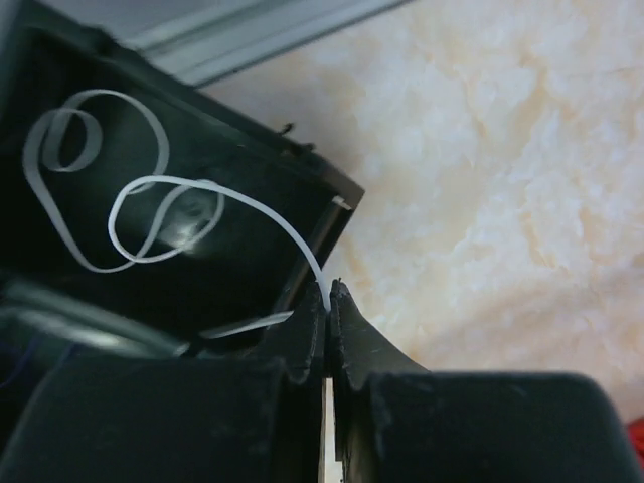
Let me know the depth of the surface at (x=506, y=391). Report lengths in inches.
1.3 in
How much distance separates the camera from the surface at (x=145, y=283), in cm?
24.9 cm
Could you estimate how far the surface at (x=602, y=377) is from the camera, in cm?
35.9 cm
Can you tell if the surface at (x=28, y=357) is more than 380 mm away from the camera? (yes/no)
no
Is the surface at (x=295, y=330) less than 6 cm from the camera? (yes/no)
no
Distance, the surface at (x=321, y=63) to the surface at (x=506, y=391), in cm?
25.7 cm
